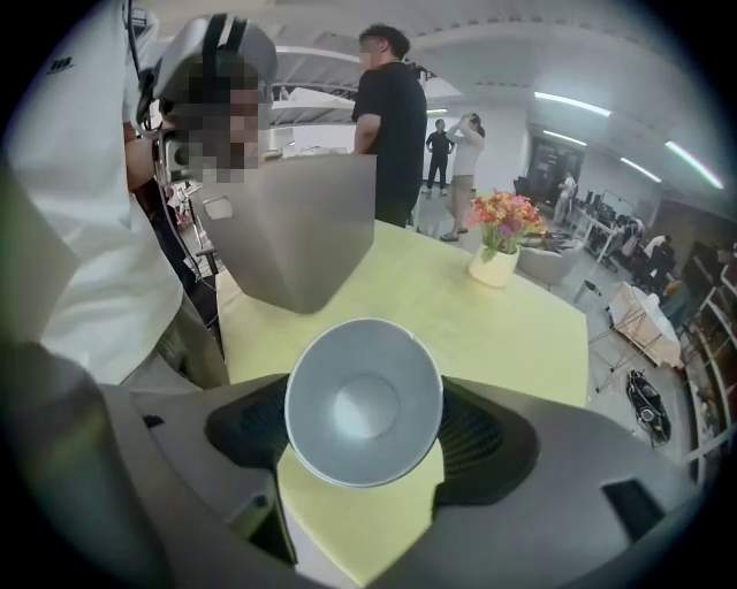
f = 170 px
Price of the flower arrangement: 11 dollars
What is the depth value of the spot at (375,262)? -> 16.5 in from the camera.
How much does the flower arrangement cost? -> The flower arrangement costs 11 dollars.
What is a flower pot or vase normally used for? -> It is used to hold and display flowers or plants.
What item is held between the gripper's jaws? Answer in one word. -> Cup
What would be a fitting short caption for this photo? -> Robot gripper at work in a busy workshop
